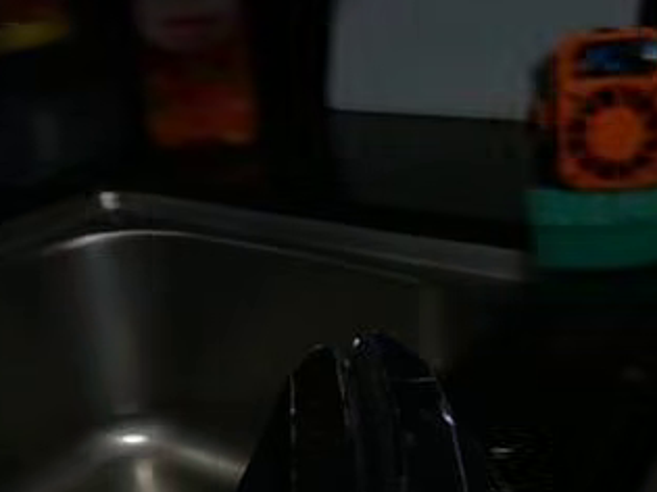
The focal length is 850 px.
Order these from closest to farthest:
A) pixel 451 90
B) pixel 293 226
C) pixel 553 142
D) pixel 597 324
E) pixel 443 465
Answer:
pixel 443 465 → pixel 597 324 → pixel 553 142 → pixel 293 226 → pixel 451 90

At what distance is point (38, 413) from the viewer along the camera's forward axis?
60.1 centimetres

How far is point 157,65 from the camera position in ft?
2.16

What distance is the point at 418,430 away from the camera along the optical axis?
0.08 metres

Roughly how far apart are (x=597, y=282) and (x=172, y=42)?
392 mm

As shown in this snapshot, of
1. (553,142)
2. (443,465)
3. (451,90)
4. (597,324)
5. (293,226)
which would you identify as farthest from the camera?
(451,90)

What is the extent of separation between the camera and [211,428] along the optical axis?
623 mm

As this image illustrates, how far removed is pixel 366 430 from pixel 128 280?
1.831 feet

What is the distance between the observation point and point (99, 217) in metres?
0.64

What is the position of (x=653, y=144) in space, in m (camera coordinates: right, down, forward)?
(0.166, -0.052, 0.441)

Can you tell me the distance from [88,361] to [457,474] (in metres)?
0.58

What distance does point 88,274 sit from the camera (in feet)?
2.00

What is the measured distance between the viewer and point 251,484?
0.257 ft

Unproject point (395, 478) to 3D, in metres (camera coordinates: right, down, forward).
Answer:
(0.006, 0.021, 0.075)

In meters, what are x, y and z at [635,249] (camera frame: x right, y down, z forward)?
(0.145, 0.002, 0.408)

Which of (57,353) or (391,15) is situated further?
(391,15)

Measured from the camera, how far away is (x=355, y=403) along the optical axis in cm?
8.5

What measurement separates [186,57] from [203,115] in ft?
0.15

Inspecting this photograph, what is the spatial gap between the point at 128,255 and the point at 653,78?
373mm

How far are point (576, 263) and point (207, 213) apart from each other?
28.2 cm

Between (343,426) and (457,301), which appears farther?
(457,301)

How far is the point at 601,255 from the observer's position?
0.41 meters

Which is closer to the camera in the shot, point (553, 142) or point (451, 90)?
point (553, 142)
